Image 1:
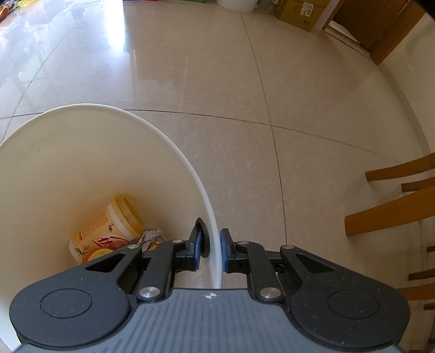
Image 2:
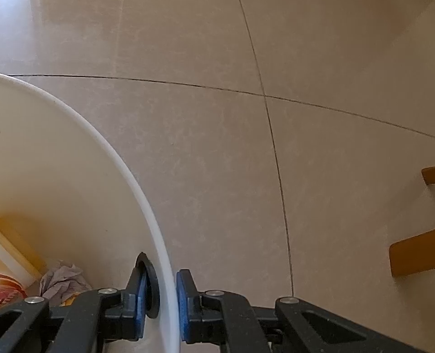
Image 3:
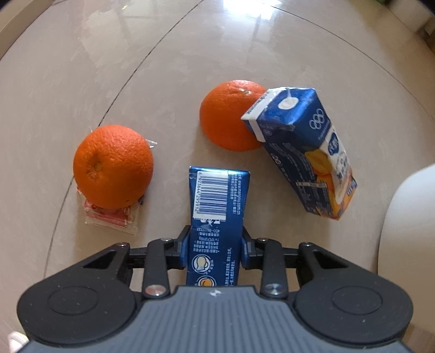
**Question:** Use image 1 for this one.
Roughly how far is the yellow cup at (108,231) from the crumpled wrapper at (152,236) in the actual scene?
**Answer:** roughly 0.069 metres

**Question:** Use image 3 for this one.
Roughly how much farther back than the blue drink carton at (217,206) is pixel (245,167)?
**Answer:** 0.077 metres farther.

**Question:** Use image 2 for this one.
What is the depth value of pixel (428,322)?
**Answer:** About 0.497 metres from the camera.

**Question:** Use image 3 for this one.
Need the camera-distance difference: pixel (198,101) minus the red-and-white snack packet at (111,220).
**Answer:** by 0.032 metres

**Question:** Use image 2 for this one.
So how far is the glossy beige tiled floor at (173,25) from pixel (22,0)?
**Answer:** They're about 0.275 metres apart.

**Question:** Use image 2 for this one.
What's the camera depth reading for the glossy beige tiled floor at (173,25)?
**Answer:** About 0.539 metres.

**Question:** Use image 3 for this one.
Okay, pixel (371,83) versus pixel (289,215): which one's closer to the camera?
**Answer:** Pixel (289,215) is nearer the lens.

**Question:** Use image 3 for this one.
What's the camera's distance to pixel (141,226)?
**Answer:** It's about 0.194 metres away.

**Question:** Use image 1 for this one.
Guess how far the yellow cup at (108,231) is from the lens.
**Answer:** About 0.267 metres from the camera.

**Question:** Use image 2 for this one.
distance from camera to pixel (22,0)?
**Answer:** It's roughly 0.464 metres from the lens.

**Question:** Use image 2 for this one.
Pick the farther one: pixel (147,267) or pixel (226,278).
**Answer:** Pixel (226,278), I'd say.

